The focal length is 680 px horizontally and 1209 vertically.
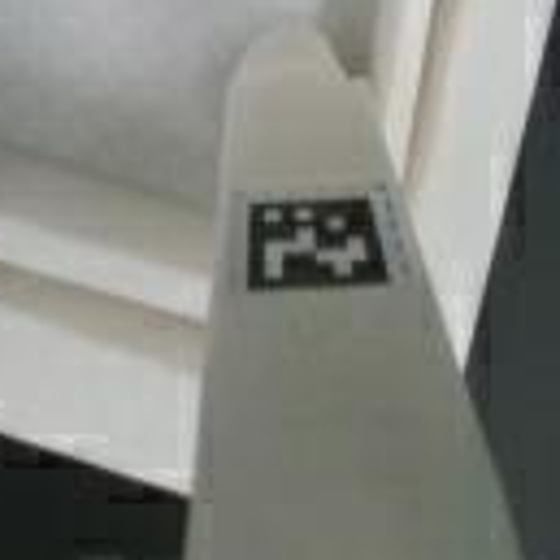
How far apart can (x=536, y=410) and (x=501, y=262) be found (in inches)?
1.29

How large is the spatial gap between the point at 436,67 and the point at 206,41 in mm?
61

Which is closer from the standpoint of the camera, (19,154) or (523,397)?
(19,154)

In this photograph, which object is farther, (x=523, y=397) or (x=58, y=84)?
(x=523, y=397)

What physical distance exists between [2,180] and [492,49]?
0.398 ft

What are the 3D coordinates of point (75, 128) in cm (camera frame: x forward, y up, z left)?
(18.6, 2.3, 5.5)

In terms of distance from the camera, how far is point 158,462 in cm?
17.7

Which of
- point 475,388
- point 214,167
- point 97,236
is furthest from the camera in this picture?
point 475,388

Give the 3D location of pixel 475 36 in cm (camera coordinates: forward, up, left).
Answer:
(15.9, 3.2, -4.6)

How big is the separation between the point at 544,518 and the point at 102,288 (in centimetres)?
15.1

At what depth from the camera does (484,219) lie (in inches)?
6.67

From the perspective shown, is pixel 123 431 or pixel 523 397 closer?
pixel 123 431

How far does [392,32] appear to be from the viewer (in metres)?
0.165

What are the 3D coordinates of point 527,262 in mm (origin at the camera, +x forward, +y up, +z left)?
(206, 3, -74)

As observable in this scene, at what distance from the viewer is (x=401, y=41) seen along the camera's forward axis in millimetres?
159

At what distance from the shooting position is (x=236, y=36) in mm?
183

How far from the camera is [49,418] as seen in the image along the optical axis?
6.83 inches

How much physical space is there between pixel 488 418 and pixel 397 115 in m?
0.082

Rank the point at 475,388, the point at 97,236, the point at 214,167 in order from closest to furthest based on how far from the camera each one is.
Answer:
the point at 97,236, the point at 214,167, the point at 475,388

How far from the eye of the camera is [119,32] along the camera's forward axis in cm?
18.1

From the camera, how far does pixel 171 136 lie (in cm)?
18.8

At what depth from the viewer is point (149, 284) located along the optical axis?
0.548 ft

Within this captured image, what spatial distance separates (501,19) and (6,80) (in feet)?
0.412
